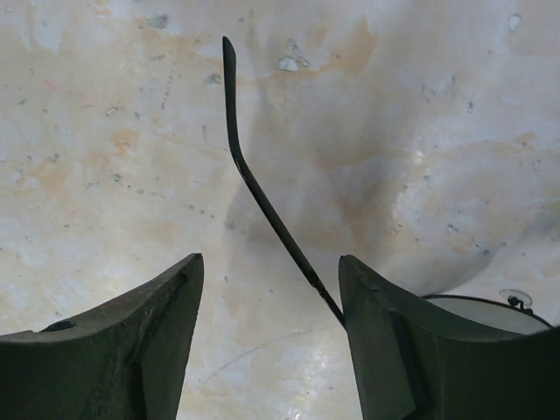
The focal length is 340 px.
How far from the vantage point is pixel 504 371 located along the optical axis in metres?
0.047

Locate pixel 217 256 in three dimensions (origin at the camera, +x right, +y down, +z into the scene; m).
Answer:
(-0.033, 0.023, 0.179)

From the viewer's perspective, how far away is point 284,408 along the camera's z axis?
0.692 ft

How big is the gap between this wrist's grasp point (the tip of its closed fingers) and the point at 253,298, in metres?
0.046

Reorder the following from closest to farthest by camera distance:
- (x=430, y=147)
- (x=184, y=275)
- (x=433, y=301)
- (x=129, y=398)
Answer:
(x=129, y=398), (x=184, y=275), (x=430, y=147), (x=433, y=301)

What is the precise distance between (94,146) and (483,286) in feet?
0.656

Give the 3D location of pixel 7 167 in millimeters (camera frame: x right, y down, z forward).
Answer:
(-144, -24, 179)

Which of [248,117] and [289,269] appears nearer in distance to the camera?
[248,117]

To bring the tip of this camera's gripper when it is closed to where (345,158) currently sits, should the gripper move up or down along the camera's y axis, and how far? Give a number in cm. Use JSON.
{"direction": "up", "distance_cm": 4.4}

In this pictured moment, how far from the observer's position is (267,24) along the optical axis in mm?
136

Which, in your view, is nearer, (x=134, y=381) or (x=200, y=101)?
(x=134, y=381)

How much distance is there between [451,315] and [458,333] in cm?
1.9

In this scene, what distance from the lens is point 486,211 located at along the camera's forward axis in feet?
0.491

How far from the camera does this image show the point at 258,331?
0.631 ft

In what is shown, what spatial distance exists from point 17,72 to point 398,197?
186 mm

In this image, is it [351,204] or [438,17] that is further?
[351,204]

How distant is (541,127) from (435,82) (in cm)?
4.6

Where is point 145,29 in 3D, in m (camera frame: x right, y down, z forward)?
(-0.057, -0.078, 0.144)

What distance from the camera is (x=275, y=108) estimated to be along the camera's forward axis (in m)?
0.148

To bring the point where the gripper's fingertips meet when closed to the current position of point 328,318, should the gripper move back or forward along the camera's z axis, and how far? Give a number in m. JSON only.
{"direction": "forward", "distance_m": 0.033}

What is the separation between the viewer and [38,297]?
0.687ft

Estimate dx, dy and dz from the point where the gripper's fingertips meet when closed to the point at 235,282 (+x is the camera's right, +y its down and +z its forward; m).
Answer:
(-0.020, 0.017, 0.034)

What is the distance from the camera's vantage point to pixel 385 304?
0.089 meters

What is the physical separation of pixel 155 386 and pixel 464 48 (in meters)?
0.154

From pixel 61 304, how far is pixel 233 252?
4.72 inches

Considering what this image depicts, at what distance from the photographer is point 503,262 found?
15.7cm

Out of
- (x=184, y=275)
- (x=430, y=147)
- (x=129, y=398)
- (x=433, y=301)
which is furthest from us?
(x=433, y=301)
